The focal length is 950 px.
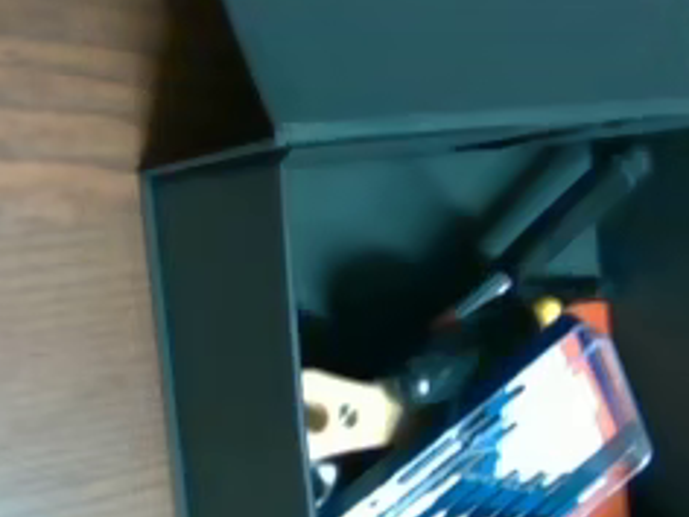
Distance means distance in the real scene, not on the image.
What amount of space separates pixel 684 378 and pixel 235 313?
0.198m

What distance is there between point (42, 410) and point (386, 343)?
12.2 centimetres

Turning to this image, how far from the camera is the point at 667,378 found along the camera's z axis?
374mm

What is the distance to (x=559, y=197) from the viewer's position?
0.355m

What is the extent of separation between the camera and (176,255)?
0.899 feet

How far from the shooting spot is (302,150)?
22.9cm

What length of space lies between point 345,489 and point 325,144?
0.110 meters

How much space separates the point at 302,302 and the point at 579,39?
120mm

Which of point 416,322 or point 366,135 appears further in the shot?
point 416,322

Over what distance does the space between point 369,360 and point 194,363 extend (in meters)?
0.077

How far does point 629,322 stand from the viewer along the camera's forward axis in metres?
0.385

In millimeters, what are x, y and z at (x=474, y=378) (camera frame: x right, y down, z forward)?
(40, 37, 303)

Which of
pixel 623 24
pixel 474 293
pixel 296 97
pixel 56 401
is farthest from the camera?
pixel 474 293

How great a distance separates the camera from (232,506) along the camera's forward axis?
0.266 metres

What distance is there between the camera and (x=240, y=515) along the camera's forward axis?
0.261 meters

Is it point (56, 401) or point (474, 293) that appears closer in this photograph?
point (56, 401)

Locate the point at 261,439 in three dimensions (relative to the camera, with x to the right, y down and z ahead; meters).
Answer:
(-0.022, 0.047, 0.247)

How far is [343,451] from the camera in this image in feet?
0.930

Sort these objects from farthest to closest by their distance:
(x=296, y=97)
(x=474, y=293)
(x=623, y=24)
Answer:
1. (x=474, y=293)
2. (x=623, y=24)
3. (x=296, y=97)

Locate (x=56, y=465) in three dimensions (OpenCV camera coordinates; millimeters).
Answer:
(-83, 60, 269)

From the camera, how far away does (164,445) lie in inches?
11.37

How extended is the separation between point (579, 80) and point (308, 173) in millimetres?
92

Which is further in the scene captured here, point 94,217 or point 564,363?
point 564,363
